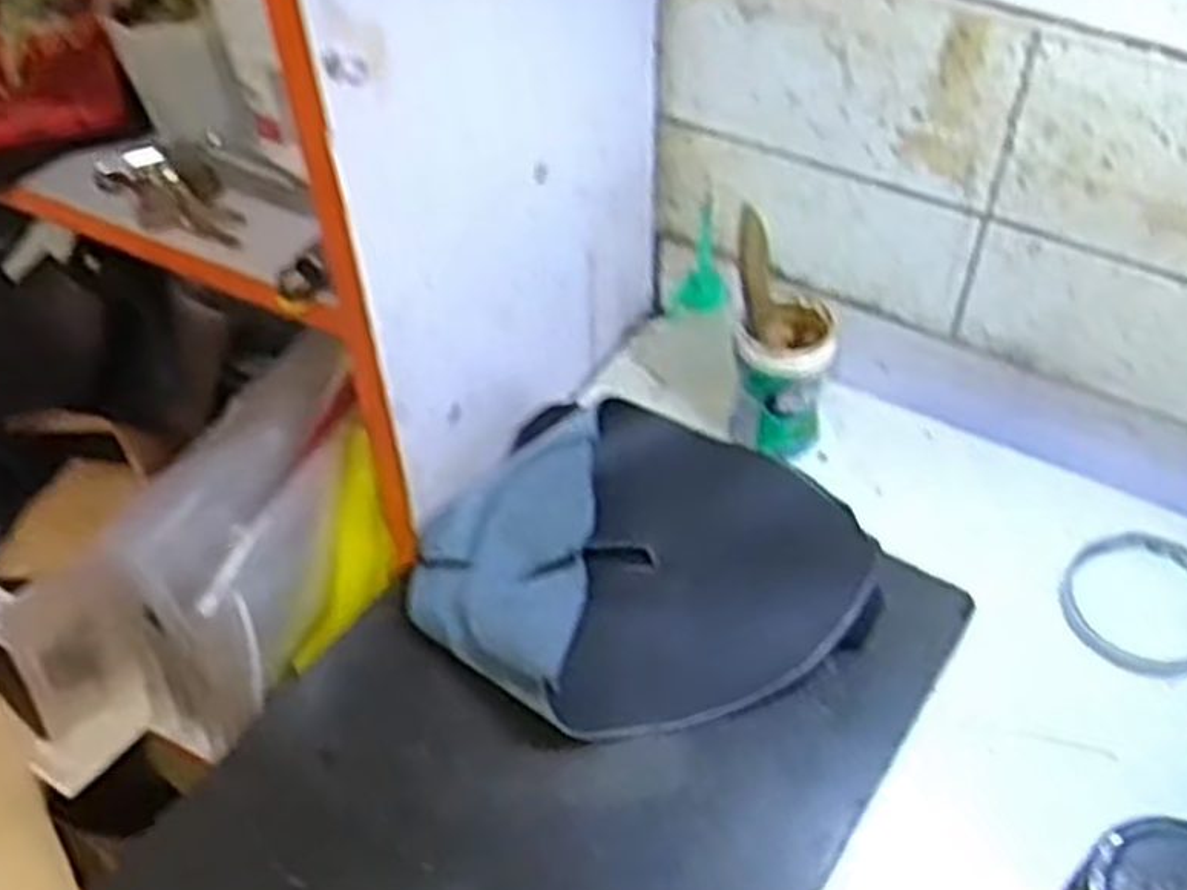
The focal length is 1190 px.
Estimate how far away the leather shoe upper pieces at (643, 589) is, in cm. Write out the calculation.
Edges: (494, 467), (801, 679)
Real size: about 17.9 cm
Apparent size = sqrt((801 - 494)^2 + (679 - 467)^2) = 373 px
Distance = focal length * real size / apparent size = 1190 * 17.9 / 373 = 57.1 cm
